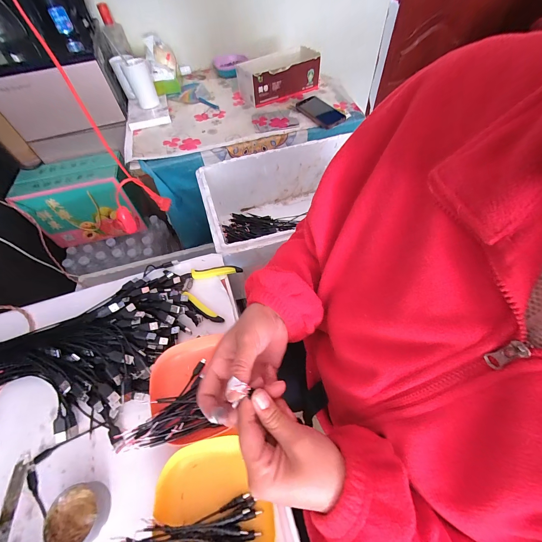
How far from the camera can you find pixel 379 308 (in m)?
0.238

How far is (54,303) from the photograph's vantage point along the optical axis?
516 mm

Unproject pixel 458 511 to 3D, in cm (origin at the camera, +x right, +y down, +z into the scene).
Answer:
(14.0, 17.9, 19.4)

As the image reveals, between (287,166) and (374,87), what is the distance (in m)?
1.102

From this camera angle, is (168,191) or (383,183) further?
(168,191)

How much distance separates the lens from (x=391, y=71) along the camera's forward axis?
1.491 m

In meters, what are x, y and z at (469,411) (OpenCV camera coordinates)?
(0.139, 0.099, 0.182)

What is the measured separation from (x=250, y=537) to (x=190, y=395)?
0.579 feet

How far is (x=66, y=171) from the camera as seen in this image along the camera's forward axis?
2.730 feet

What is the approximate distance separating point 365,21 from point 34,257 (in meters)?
1.693

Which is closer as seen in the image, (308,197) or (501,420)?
(501,420)

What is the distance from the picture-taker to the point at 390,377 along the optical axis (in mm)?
230

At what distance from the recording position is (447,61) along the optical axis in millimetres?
201

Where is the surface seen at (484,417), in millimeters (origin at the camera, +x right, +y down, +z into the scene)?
(143, 98, 174)

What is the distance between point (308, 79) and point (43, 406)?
1101mm

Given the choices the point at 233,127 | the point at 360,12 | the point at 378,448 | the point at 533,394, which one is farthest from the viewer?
the point at 360,12

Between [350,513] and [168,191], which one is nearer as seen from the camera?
[350,513]

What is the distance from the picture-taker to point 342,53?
131.1cm

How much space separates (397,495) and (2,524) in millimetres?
486

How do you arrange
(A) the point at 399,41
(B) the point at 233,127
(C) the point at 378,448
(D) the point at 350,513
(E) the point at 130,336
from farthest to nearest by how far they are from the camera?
1. (A) the point at 399,41
2. (B) the point at 233,127
3. (E) the point at 130,336
4. (C) the point at 378,448
5. (D) the point at 350,513

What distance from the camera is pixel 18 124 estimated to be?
0.763 m

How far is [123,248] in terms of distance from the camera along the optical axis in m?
0.965

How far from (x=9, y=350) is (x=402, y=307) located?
1.882 ft
